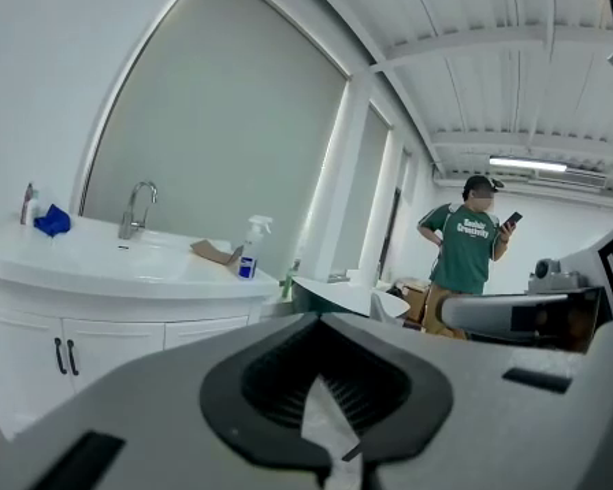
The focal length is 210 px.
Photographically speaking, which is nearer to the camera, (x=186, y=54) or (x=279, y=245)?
(x=186, y=54)

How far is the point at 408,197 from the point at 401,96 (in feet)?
5.068

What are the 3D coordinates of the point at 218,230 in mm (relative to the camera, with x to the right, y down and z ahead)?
(-561, -82, 1264)

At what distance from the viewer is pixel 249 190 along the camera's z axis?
1.341m

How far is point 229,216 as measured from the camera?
1.289 metres

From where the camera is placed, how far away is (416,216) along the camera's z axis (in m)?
3.183

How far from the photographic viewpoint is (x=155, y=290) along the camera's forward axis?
0.477 meters

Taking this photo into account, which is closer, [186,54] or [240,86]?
[186,54]

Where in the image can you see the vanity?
[88, 333]

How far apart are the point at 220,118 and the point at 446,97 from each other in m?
2.596

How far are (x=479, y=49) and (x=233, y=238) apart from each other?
8.203ft

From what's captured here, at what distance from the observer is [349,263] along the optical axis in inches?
96.19

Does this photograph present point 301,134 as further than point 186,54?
Yes

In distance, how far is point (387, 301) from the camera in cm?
170.2

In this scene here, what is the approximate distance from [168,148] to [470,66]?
2.719m

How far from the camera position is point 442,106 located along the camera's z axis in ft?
6.569

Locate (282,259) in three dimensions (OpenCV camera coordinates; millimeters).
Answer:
(-199, 121, 1720)

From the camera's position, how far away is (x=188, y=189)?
41.81 inches

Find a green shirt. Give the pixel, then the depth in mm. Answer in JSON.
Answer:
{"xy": [464, 253], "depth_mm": 1240}
